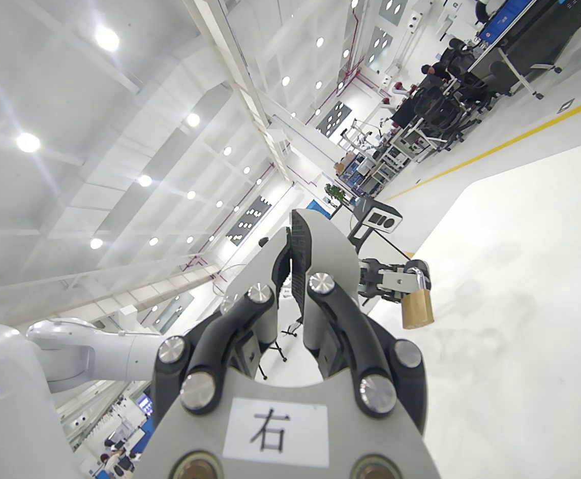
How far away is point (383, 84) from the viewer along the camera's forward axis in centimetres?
597.6

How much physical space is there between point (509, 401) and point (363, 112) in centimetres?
708.6

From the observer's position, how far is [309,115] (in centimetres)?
621.0

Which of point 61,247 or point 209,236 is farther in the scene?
point 209,236

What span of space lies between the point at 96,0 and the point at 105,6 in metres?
0.08

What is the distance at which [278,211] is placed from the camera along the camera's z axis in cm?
622.4

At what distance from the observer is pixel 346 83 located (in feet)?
20.22

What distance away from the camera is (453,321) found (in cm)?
36.9

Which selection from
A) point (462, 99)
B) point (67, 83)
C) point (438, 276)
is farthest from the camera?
point (462, 99)

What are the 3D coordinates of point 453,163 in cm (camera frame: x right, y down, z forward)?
(233.8, -107.6, 338.0)

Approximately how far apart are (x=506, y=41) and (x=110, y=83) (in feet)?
13.31

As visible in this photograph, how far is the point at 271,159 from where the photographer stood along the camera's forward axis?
20.563 ft

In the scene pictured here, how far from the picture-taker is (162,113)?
9.461 ft

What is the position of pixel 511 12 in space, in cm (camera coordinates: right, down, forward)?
(197.1, -199.7, 183.1)

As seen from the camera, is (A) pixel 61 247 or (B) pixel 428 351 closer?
(B) pixel 428 351

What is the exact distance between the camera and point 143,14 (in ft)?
6.53

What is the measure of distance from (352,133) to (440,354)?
6.69 m

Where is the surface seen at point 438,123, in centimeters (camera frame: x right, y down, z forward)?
(255.9, -198.6, 400.6)

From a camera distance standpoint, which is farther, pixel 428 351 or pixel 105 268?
pixel 105 268

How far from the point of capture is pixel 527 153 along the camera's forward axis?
1.87m

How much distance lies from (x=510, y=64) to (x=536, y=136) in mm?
998

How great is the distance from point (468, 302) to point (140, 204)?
446.3 centimetres

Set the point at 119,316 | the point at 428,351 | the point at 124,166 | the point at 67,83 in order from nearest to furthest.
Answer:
the point at 428,351
the point at 67,83
the point at 124,166
the point at 119,316
